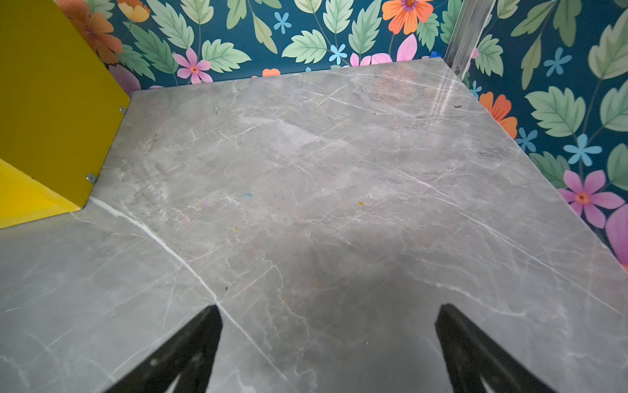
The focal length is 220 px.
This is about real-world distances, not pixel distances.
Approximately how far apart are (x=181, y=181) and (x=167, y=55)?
0.256m

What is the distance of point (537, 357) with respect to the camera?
0.145 meters

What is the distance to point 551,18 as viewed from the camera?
26.0cm

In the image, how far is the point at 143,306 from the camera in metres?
0.174

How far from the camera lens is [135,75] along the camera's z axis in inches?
15.07

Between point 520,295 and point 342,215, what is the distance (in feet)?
0.489

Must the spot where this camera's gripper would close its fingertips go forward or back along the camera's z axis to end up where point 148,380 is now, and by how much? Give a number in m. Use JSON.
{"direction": "back", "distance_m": 0.034}

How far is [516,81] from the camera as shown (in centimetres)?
31.6

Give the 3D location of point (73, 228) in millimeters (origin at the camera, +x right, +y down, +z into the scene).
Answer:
(-254, 36, 218)

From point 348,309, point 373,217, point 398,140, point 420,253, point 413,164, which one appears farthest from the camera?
point 398,140

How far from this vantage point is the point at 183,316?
0.551 feet

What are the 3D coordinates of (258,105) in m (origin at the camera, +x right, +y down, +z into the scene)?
(-0.105, -0.117, 0.327)

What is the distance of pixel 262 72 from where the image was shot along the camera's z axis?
404 millimetres

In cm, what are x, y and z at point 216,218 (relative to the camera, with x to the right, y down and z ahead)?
(-11.2, 2.7, 21.8)

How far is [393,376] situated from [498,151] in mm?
243

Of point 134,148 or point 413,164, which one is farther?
point 134,148

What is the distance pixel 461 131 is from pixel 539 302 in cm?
18.3

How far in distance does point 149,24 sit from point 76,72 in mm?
133

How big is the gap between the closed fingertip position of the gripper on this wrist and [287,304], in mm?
88

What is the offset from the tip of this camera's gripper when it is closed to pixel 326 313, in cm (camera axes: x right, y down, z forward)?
(0.0, 3.7, 7.1)

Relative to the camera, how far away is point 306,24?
0.357 metres

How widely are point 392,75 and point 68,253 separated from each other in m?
0.441

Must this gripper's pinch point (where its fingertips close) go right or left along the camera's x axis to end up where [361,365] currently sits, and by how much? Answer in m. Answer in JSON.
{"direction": "right", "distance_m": 0.023}

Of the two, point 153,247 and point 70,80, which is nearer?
point 153,247

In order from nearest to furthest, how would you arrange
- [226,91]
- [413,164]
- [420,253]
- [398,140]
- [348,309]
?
[348,309] < [420,253] < [413,164] < [398,140] < [226,91]

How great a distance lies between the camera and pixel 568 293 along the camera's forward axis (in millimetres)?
166
